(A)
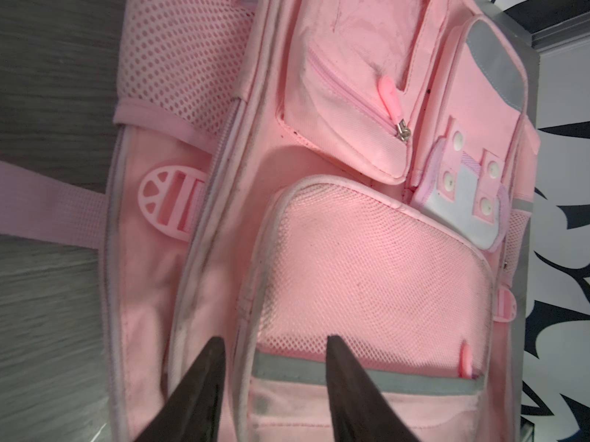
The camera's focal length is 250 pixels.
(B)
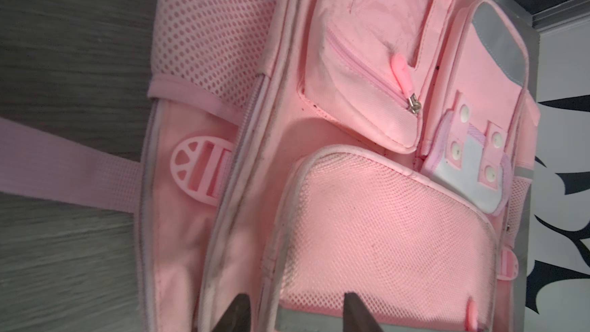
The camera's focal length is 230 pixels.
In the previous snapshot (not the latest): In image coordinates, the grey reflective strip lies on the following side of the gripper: right.
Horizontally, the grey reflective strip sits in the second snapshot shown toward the right.
